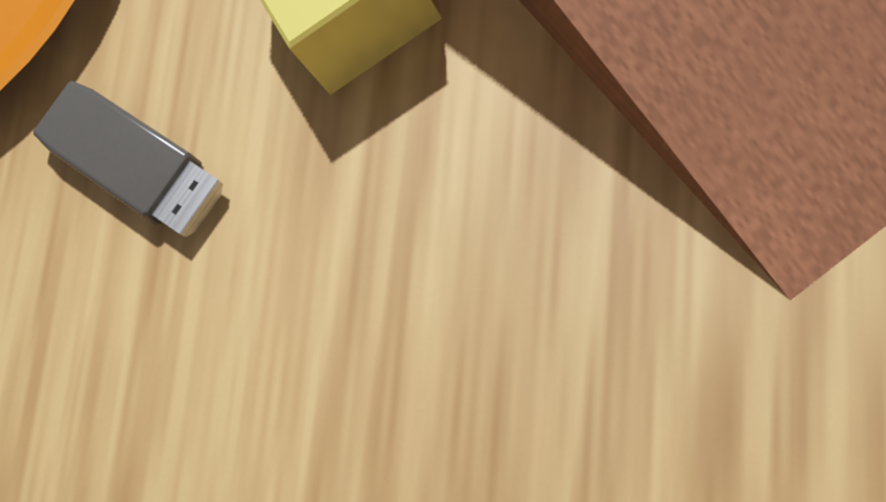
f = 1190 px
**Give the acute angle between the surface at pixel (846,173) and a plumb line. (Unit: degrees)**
65

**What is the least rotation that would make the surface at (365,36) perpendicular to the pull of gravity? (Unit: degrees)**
90

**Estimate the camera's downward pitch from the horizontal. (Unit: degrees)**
67

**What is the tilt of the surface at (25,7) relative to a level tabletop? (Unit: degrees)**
0

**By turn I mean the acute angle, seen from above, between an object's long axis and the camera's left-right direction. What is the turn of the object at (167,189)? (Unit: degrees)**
36

